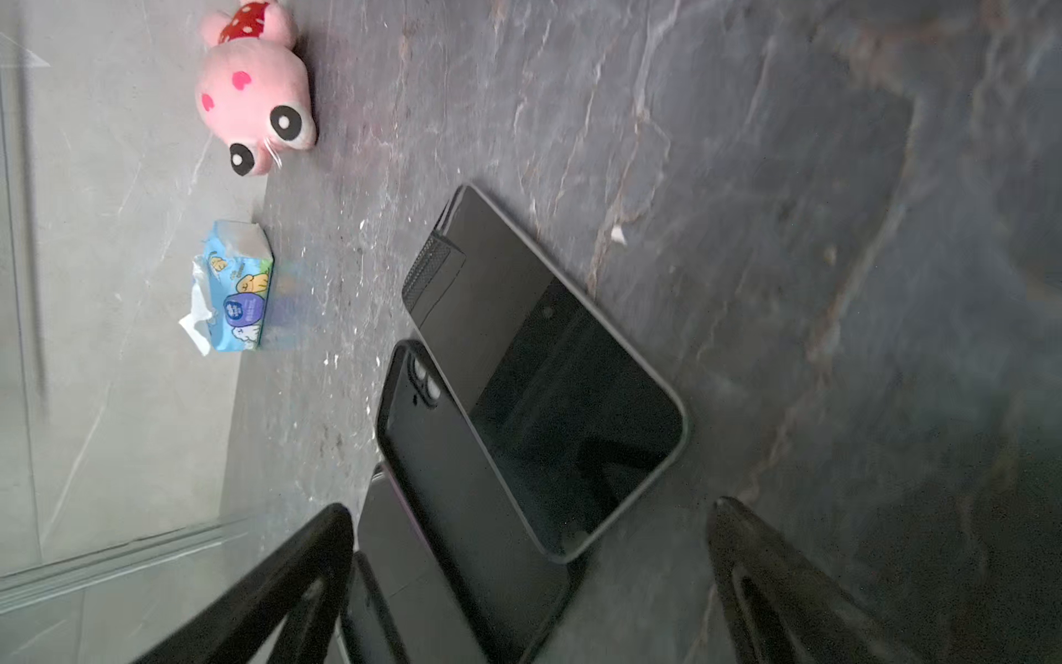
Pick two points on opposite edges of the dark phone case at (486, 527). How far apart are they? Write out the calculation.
Actual size ≈ 15.7 cm
Opposite edges: (394, 350), (544, 637)
Size in pixels = √((544 − 394)² + (637 − 350)²) = 324 px
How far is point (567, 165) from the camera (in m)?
0.150
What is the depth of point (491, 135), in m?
0.183
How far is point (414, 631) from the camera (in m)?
0.210
